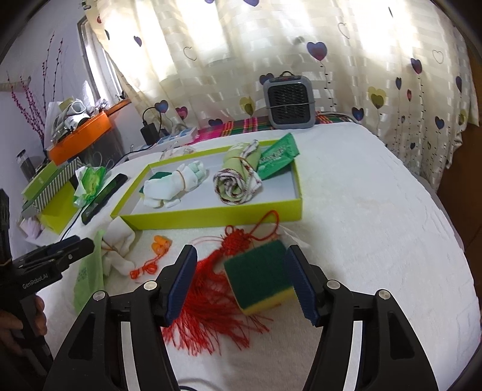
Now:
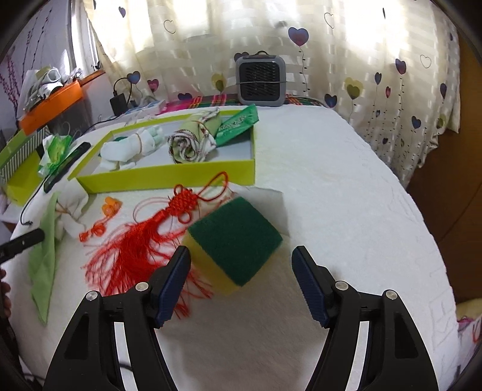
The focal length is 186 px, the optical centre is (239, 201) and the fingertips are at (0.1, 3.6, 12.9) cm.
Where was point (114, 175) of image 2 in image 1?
[161, 215]
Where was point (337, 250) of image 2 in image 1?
[378, 278]
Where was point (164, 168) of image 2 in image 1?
[213, 209]
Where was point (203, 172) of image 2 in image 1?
[252, 211]
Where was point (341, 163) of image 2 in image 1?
[378, 187]
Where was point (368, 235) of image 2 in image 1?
[405, 259]
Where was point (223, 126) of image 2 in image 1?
[264, 159]
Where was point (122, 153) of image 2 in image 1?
[166, 192]
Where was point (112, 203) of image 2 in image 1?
[162, 242]
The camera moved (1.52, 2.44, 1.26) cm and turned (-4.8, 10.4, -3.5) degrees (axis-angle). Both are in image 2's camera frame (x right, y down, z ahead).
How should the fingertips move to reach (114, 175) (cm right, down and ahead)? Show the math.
Match in image 1: (161, 215)
Lens distortion: too large to triangulate
Depth ~ 18.3 cm
Right of the camera ~ -14.9 cm
Down from the camera ~ -3.1 cm
Offset = (right, down, depth) - fingertips = (-14.9, -3.1, 18.3) - (0.1, 3.6, 12.9) = (-15.0, -6.7, 5.4) cm
Between the fingers? no
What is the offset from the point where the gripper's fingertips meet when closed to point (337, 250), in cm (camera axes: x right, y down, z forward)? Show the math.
Match in image 1: (378, 278)
Lens distortion: too large to triangulate
Depth ~ 13.9 cm
Right of the camera ~ 8.3 cm
Down from the camera ~ 4.1 cm
Offset = (right, down, depth) - fingertips = (8.3, 4.1, 13.9) - (0.1, 3.6, 12.9) = (8.2, 0.5, 1.0) cm
Between the fingers? no
